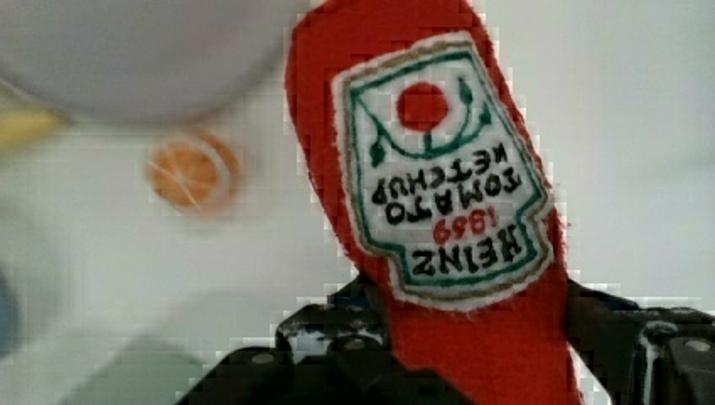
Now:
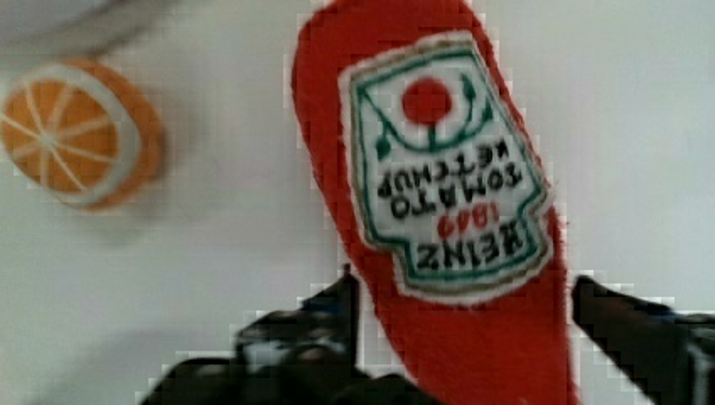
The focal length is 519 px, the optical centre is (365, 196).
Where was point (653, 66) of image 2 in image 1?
[530, 93]
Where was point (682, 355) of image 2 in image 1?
on the gripper
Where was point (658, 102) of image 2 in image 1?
[533, 113]
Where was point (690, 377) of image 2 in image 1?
on the gripper
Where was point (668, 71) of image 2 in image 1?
[539, 96]
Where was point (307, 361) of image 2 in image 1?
on the gripper
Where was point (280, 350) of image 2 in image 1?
on the gripper
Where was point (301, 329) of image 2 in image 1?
on the gripper
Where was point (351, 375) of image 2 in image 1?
on the gripper
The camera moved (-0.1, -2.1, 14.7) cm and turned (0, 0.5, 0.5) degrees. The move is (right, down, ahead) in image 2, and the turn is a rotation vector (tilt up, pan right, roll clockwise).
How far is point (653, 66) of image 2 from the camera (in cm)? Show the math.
In image 1: (530, 93)
Lens distortion: small
Without the rotation = (530, 93) rotated by (0, -0.5, -0.5) degrees = (524, 92)
Parallax in x = 524 - 653 = -129 px
Pixels from centre = 524 - 365 = 159 px
Depth = (focal length * move right - pixels from centre * move ahead) / parallax = (519 * (-0.1) - 159 * 14.7) / (-129) = (-51.9 - 2337.3) / (-129) = -2389.2 / (-129) = 18.5 cm
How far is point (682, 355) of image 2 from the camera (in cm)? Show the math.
In image 1: it moves with the camera, so can't triangulate
Depth: about 11.9 cm
